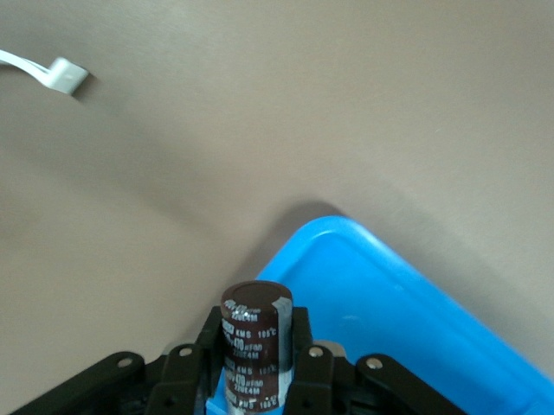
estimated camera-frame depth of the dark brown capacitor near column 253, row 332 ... 5.0 inches
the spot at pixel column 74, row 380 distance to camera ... 4.0 inches
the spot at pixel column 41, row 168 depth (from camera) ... 11.2 inches
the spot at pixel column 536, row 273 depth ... 12.1 inches
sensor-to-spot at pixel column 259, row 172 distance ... 11.2 inches
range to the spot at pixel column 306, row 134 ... 11.0 inches
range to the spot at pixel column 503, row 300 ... 12.3 inches
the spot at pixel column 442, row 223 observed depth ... 11.6 inches
